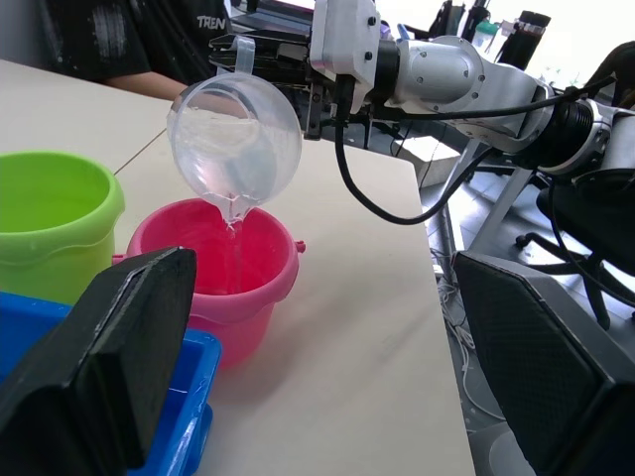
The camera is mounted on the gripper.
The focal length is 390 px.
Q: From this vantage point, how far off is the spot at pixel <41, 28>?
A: 82 centimeters
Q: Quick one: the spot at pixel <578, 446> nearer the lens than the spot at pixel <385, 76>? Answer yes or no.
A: yes
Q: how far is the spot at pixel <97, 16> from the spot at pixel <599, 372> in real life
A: 100 centimeters
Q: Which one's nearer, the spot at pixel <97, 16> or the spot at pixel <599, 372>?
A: the spot at pixel <599, 372>
